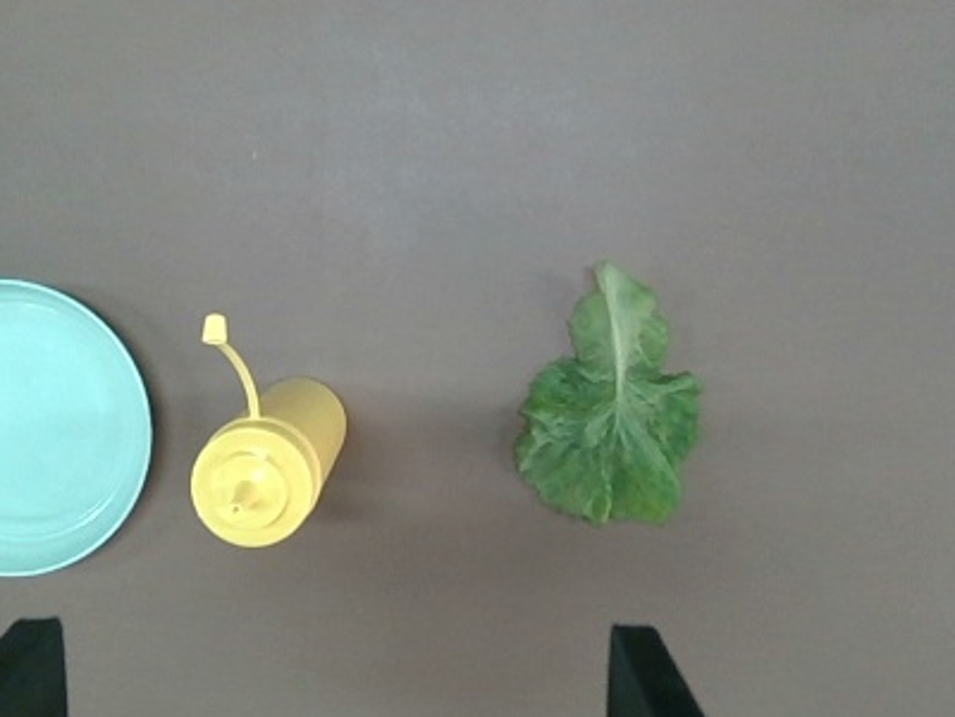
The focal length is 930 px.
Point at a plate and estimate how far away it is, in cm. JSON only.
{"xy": [5, 414], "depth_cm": 62.2}
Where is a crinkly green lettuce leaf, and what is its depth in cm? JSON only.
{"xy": [610, 433], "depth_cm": 59.9}
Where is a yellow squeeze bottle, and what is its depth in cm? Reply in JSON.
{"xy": [261, 474], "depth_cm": 44.8}
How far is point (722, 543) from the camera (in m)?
0.618
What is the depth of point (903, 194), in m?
0.596
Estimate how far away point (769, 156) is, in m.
0.598
